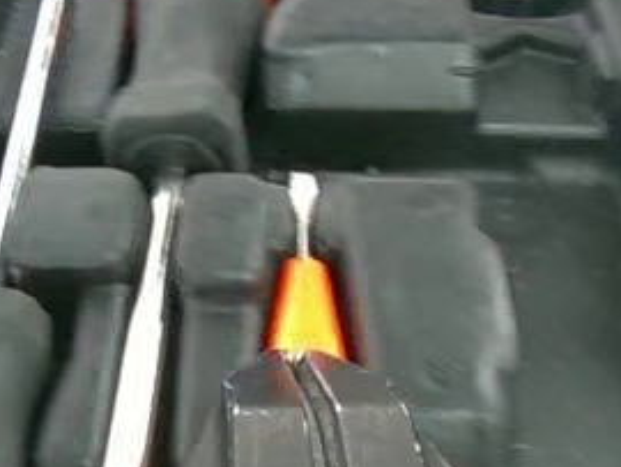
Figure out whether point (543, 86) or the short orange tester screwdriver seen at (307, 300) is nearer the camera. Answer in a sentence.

For the short orange tester screwdriver seen at (307, 300) versus point (543, 86), closer to the camera is the short orange tester screwdriver seen at (307, 300).

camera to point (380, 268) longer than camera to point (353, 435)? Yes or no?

yes

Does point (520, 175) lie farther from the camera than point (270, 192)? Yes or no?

yes

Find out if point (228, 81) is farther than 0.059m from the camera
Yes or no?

yes

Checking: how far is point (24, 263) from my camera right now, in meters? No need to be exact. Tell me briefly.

The range from the camera to point (24, 263) is 0.11m.

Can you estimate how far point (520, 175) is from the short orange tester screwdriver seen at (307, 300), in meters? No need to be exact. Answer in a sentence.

The actual distance between the short orange tester screwdriver seen at (307, 300) and point (520, 175) is close to 0.06m.

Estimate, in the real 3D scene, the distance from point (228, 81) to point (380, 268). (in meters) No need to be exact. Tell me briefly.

Taking depth into account, point (228, 81) and point (380, 268) are 0.04m apart.

